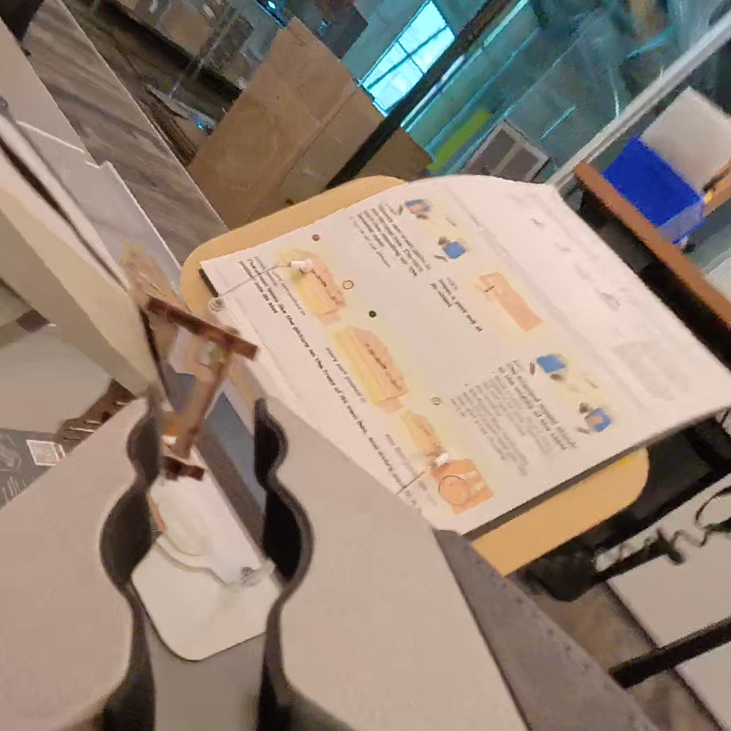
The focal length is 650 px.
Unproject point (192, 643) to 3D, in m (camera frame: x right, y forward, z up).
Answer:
(-0.135, 0.460, -0.216)

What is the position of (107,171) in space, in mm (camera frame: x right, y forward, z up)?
(-308, 749, 225)

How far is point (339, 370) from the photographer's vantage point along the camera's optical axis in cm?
49.9

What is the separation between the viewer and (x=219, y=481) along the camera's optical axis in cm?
65.6

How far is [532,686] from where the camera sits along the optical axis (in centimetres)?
7.4

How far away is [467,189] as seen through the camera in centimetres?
65.1

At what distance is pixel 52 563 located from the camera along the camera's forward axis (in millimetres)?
76

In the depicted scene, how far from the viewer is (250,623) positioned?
0.529 metres

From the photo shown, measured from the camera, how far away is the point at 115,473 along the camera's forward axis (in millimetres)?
97

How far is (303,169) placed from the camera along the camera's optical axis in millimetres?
3656

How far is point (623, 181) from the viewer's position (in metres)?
1.797
